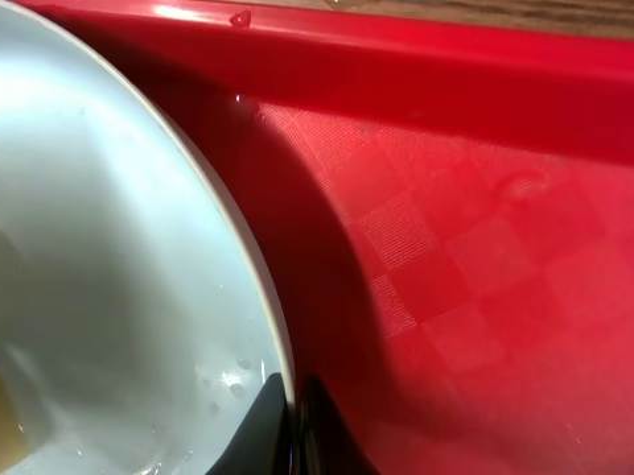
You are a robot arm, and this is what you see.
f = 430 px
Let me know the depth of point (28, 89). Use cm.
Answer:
I'd estimate 11.2 centimeters.
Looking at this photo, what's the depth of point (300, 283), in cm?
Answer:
Close to 9.9 centimeters.
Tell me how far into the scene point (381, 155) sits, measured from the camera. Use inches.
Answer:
3.5 inches or so.
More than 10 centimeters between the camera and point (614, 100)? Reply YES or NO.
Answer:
NO.
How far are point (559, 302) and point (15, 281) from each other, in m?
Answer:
Close to 0.145 meters.
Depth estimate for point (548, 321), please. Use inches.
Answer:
Close to 3.3 inches.
